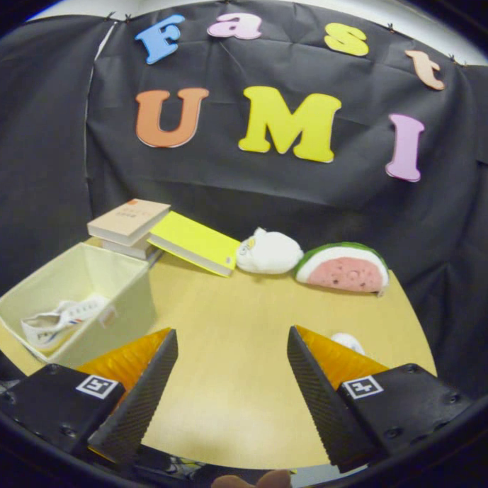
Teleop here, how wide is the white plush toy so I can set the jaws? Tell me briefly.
185 mm wide.
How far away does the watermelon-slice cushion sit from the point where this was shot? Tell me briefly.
Looks like 595 mm.
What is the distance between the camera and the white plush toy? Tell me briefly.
It's roughly 642 mm from the lens.
